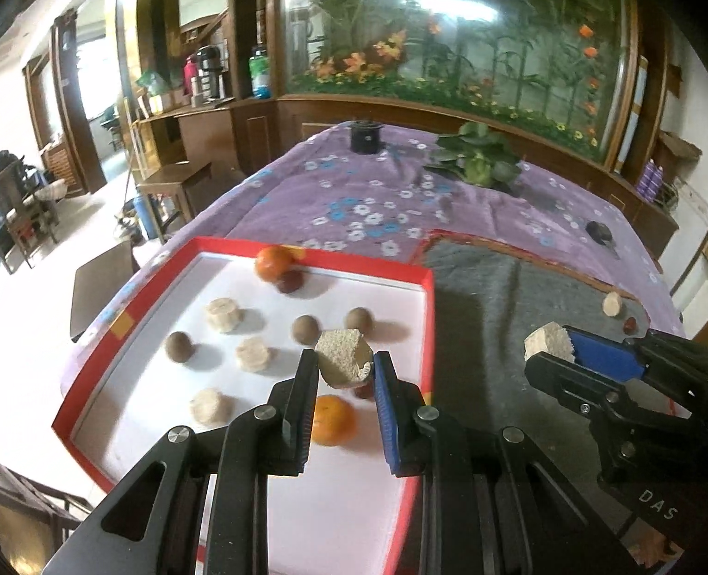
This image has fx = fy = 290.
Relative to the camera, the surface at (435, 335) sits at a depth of 24 centimeters.
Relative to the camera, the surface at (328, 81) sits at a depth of 116 centimeters.
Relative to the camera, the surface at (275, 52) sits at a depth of 104 centimeters.
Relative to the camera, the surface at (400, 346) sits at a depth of 22 centimeters.
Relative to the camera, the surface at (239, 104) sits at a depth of 118 centimeters.
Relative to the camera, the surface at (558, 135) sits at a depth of 102 centimeters.
